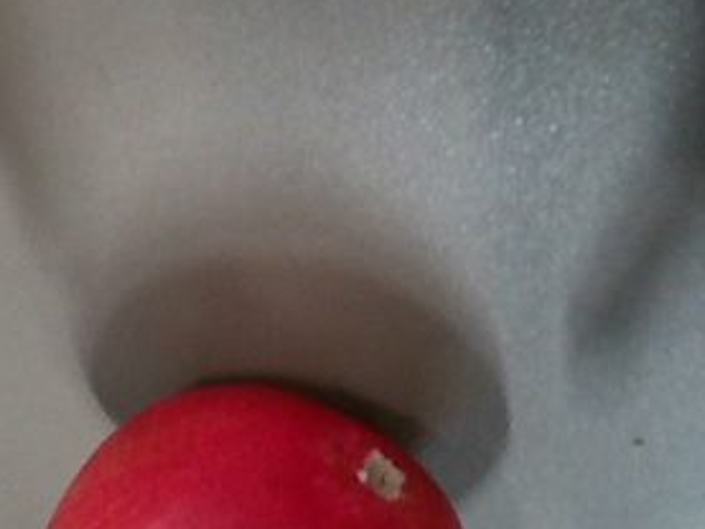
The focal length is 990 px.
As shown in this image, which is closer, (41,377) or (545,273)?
(545,273)

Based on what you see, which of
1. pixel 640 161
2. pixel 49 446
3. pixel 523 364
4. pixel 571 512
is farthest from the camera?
pixel 49 446

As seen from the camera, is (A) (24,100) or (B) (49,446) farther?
(B) (49,446)

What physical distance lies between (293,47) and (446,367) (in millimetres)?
62

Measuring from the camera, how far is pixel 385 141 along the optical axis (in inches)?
5.18

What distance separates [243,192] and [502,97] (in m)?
0.04

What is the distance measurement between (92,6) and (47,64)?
1.3cm

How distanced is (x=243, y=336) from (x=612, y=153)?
7.0 centimetres

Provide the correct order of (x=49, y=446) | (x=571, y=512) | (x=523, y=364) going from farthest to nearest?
(x=49, y=446)
(x=571, y=512)
(x=523, y=364)

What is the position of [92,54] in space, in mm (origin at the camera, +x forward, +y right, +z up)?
(131, -35, 28)

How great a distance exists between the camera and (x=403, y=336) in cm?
15.8

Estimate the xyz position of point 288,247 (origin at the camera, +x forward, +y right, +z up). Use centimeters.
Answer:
(14.9, -1.0, 0.2)

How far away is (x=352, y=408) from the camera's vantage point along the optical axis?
6.86 inches

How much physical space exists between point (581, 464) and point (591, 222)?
0.183 feet

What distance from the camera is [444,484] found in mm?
185

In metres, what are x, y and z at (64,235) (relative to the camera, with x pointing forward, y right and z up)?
(0.158, -0.047, 0.005)

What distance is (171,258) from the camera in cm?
15.6

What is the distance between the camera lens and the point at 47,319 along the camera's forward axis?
174 millimetres

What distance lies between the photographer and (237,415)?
0.15 metres

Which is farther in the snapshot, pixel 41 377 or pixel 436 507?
pixel 41 377

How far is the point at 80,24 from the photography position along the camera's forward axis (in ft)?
0.42

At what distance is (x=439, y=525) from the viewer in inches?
6.09
